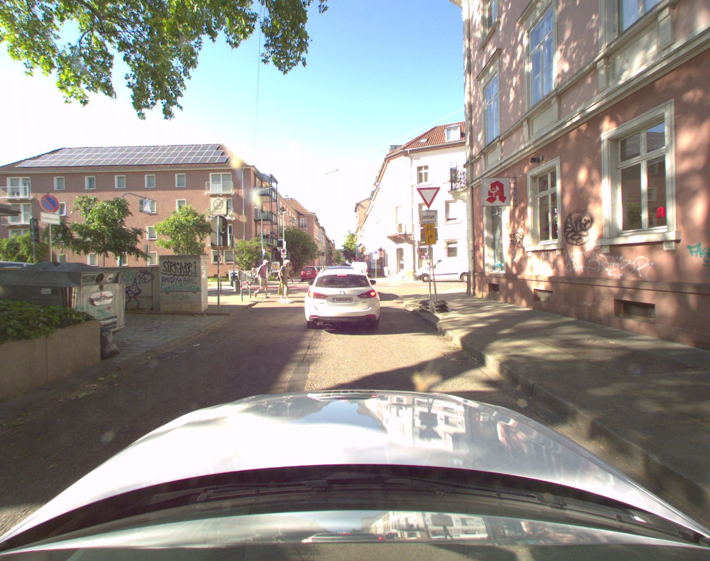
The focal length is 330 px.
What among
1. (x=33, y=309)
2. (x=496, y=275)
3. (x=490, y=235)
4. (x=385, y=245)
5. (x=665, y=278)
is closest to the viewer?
(x=33, y=309)

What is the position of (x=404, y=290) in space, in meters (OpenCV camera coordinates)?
(2.66, 0.53, 17.87)

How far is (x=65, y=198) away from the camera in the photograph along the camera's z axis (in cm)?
3387

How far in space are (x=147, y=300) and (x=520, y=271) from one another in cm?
1179

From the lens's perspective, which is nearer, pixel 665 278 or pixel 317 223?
pixel 665 278

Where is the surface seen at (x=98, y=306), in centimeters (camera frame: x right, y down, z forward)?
(-493, 48, 609)

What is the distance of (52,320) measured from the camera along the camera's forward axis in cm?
445

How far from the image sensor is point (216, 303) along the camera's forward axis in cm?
1255

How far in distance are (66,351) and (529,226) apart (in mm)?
10209

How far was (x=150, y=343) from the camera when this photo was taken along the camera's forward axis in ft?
21.7

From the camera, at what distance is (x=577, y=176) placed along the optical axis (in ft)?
23.1

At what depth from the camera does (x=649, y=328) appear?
18.1 ft

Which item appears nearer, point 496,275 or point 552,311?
point 552,311

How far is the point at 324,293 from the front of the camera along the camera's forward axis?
7.35 meters

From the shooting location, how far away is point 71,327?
476 cm

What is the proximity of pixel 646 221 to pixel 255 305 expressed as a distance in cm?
1152

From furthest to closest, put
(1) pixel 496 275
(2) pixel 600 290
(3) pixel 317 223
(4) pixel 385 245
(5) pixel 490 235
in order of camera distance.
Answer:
(3) pixel 317 223
(4) pixel 385 245
(5) pixel 490 235
(1) pixel 496 275
(2) pixel 600 290

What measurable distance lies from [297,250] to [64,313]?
39.2m

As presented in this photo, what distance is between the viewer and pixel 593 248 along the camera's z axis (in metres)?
6.71

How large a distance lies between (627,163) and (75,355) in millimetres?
9803

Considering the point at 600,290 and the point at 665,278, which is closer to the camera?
the point at 665,278

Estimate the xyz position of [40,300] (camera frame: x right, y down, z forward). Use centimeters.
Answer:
(-531, 32, 532)

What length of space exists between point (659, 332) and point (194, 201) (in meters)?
37.7
